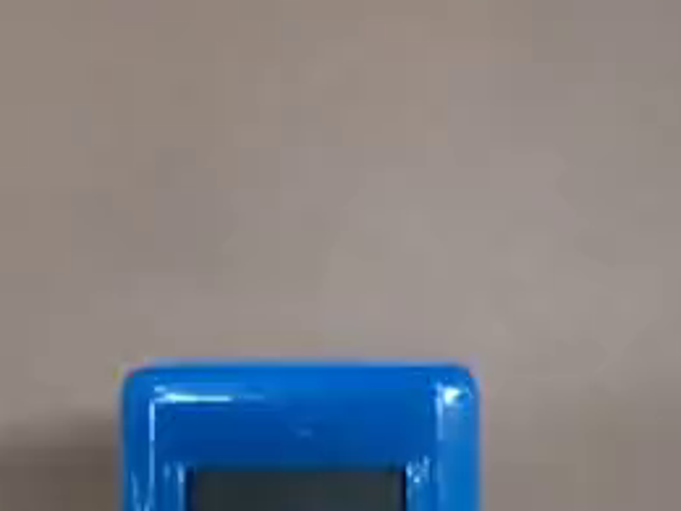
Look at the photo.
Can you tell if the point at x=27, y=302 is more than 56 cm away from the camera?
no

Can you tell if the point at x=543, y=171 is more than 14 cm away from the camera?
yes

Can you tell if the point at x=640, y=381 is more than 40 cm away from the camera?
no

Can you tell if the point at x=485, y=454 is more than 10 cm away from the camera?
yes

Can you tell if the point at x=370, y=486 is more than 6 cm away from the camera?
yes

